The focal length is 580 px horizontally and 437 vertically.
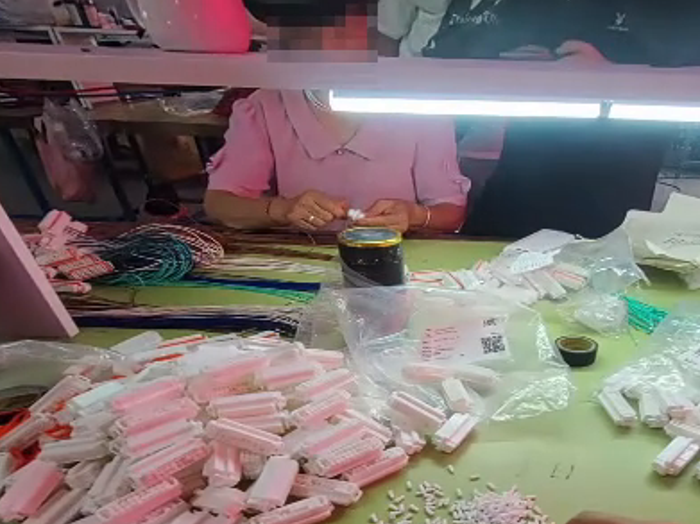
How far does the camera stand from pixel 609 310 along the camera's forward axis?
67.9 centimetres

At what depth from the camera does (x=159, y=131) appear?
341.3 cm

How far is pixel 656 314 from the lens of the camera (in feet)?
2.287

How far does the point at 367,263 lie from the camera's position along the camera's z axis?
0.618m

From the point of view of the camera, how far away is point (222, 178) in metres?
1.252

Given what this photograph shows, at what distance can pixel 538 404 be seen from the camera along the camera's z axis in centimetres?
48.8

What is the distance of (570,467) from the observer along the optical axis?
16.78 inches

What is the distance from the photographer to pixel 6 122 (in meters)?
2.624
